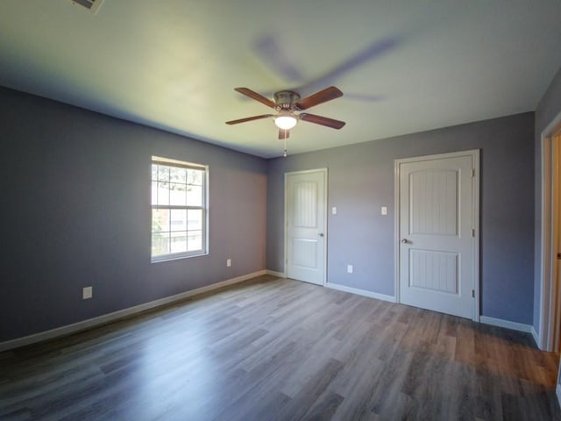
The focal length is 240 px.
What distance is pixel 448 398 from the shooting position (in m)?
1.73

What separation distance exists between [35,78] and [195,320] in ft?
9.29

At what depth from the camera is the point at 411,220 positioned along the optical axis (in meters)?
3.41

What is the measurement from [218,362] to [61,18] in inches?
105

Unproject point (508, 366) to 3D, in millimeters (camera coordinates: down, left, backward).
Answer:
(1346, -1975, -2086)

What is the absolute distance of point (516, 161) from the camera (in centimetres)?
273

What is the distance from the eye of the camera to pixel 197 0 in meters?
1.30

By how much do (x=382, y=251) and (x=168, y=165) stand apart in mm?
3452

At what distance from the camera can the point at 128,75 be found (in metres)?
2.04

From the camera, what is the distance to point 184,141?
3670mm

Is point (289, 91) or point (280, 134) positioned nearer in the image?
point (289, 91)

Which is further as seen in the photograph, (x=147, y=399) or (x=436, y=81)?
(x=436, y=81)

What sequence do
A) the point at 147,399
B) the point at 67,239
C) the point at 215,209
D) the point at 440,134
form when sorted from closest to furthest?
1. the point at 147,399
2. the point at 67,239
3. the point at 440,134
4. the point at 215,209

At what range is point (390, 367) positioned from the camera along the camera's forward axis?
2.07 m

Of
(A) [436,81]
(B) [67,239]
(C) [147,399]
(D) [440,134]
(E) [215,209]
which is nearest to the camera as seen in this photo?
(C) [147,399]

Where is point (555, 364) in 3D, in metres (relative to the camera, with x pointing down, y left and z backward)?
(1.33, -2.38, -2.09)

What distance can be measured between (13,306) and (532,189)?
5430mm

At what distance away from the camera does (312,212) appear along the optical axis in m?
4.47

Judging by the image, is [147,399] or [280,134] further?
[280,134]

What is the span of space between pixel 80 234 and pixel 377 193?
154 inches

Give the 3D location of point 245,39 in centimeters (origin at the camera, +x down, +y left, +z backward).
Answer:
(-112, 23, -159)

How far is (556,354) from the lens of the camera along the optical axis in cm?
223

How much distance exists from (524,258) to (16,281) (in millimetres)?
5259
